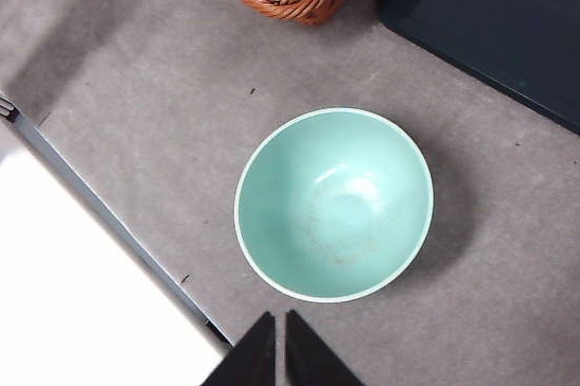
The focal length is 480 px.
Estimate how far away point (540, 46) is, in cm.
31.5
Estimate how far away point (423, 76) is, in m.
0.341
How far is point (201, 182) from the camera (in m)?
0.380
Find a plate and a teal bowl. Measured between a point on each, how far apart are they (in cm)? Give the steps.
Plate: at (524, 34), depth ≈ 32.0 cm
Teal bowl: at (333, 204), depth ≈ 33.6 cm
Offset across the image ≈ 16.8 cm
Depth offset = 33.6 - 32.0 = 1.6 cm
Straight-line distance = √(offset across the image² + depth offset²) = √(16.8² + 1.6²) = 16.9 cm
